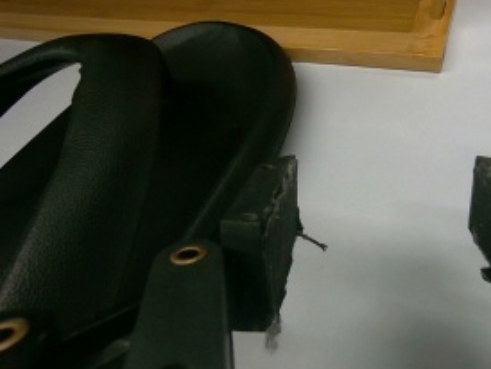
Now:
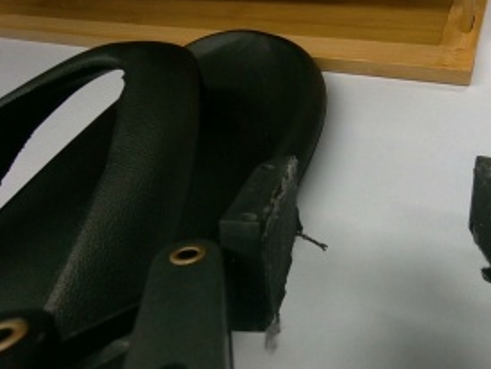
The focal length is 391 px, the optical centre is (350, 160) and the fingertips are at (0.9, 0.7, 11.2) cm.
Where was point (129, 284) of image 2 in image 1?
[85, 281]
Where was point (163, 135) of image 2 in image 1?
[121, 128]
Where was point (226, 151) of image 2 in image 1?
[194, 144]
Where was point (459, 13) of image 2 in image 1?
[430, 0]
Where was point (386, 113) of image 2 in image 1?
[357, 102]
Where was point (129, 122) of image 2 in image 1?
[84, 116]
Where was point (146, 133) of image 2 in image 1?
[101, 126]
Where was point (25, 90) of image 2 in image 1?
out of view
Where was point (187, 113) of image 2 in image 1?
[146, 106]
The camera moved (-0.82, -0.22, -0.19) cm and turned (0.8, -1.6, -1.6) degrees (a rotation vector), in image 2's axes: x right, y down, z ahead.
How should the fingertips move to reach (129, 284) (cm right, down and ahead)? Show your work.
Same point in image 1: (85, 281)
Lens distortion: small
Without the rotation = (85, 281) rotated by (-0.8, 1.6, 1.6) degrees = (96, 278)
Parallax in x = 96 - 129 = -33 px
Pixels from centre = 96 - 350 = -254 px
Depth = (focal length * move right - pixels from centre * move ahead) / parallax = (391 * (-0.82) - (-254) * (-0.19)) / (-33) = (-320.62 - 48.26) / (-33) = -368.88 / (-33) = 11.2 cm
Right of the camera = (x - centre x) * depth / focal length = (129 - 350) * 11.2 / 391 = -6.3 cm
Down from the camera = (y - centre y) * depth / focal length = (284 - 160) * 11.2 / 391 = 3.6 cm
Offset = (right, down, depth) - fingertips = (-6.3, 3.6, 11.2) - (0.9, 0.7, 11.2) = (-7.2, 2.9, 0.0) cm
Between the fingers? no
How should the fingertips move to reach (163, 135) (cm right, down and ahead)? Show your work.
Same point in image 1: (121, 128)
Lens distortion: small
Without the rotation = (121, 128) rotated by (-0.8, 1.6, 1.6) degrees = (137, 128)
Parallax in x = 137 - 163 = -26 px
Pixels from centre = 137 - 350 = -213 px
Depth = (focal length * move right - pixels from centre * move ahead) / parallax = (391 * (-0.82) - (-213) * (-0.19)) / (-26) = (-320.62 - 40.47) / (-26) = -361.09 / (-26) = 13.9 cm
Right of the camera = (x - centre x) * depth / focal length = (163 - 350) * 13.9 / 391 = -6.6 cm
Down from the camera = (y - centre y) * depth / focal length = (135 - 160) * 13.9 / 391 = -0.9 cm
Offset = (right, down, depth) - fingertips = (-6.6, -0.9, 13.9) - (0.9, 0.7, 11.2) = (-7.5, -1.6, 2.7) cm
Between the fingers? no
